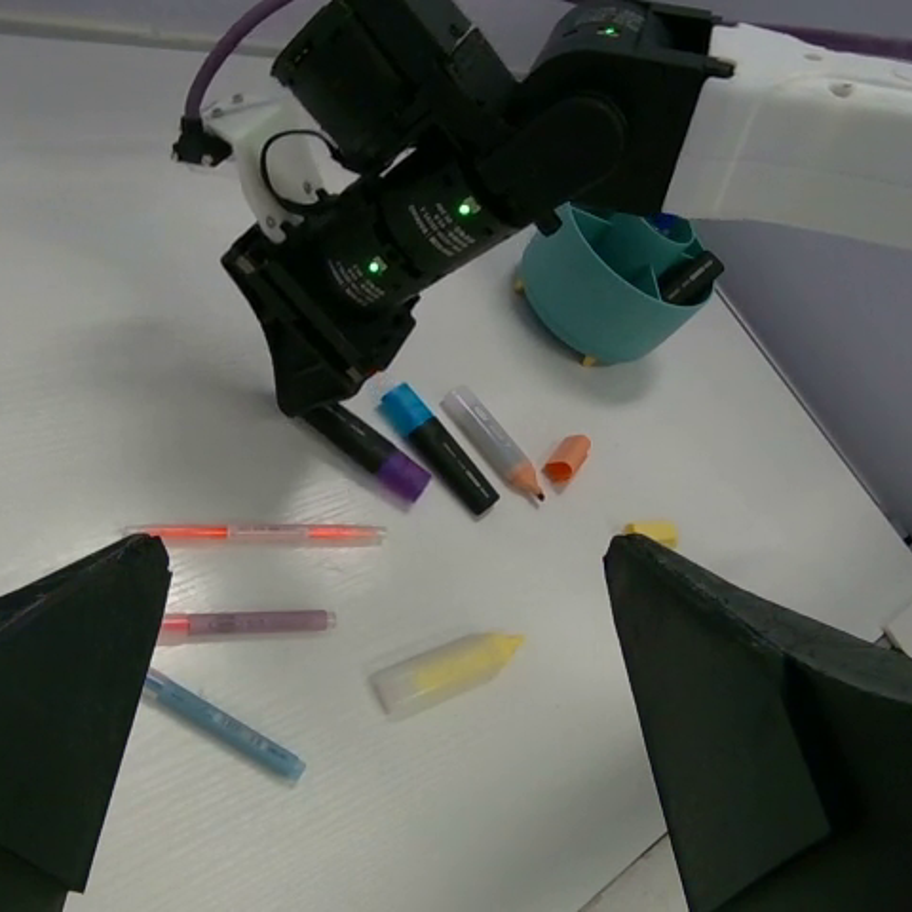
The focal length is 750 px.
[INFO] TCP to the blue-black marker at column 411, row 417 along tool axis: 26.4cm.
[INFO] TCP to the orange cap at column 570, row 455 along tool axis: 27.1cm.
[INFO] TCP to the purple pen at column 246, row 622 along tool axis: 10.2cm.
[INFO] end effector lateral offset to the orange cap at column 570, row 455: Right 12.3cm.
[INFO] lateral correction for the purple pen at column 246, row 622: Left.
